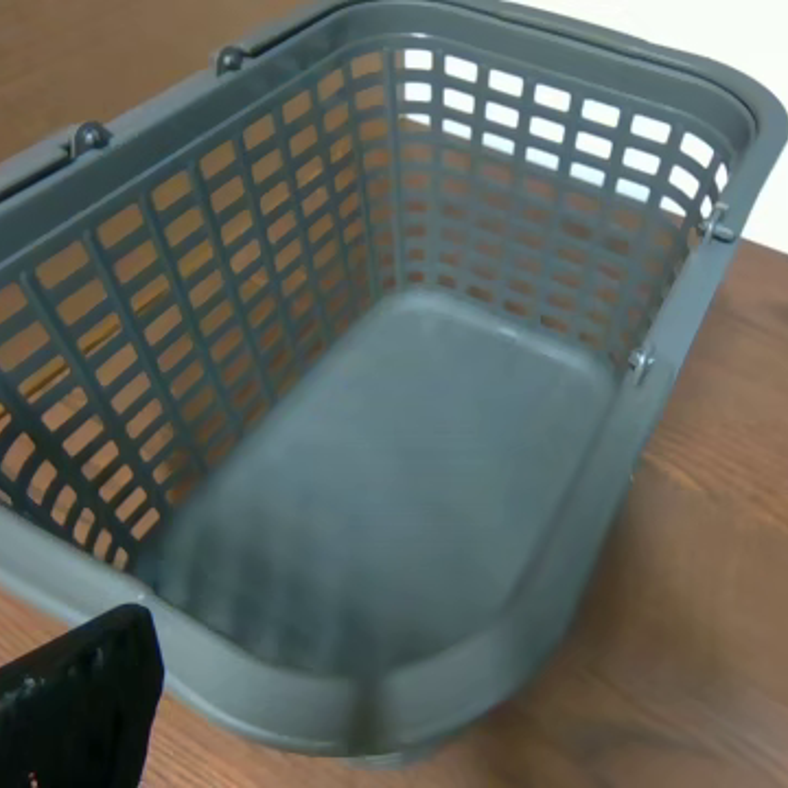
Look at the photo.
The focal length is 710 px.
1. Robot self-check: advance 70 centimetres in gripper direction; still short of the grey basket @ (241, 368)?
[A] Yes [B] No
B
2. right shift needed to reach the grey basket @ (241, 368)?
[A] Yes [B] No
B
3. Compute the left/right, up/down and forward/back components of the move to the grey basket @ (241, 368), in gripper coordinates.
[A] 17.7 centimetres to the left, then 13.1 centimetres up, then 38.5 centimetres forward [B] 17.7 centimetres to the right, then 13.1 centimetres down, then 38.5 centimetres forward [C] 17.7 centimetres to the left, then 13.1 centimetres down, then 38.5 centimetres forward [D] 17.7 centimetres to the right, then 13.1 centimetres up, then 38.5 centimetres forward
C
